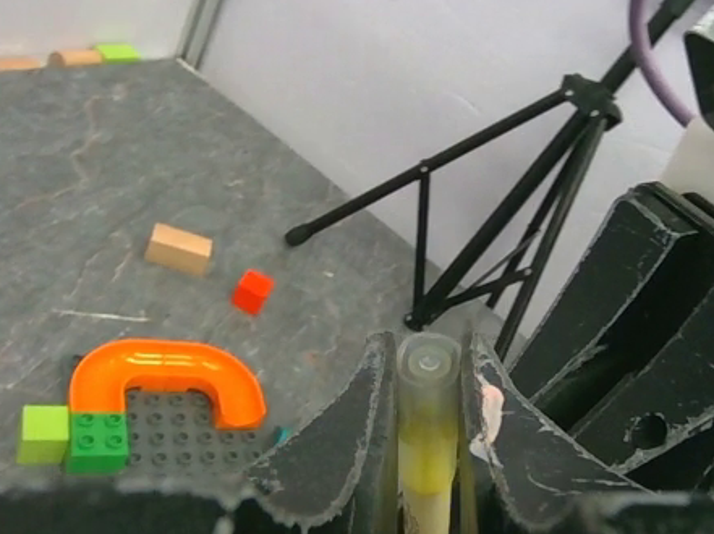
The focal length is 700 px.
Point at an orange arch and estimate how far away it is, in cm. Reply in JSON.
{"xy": [159, 366], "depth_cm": 48.4}
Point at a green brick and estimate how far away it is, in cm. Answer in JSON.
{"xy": [97, 455], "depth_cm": 41.2}
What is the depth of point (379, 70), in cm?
82.4
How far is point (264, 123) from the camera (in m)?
0.91
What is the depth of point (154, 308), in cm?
55.7
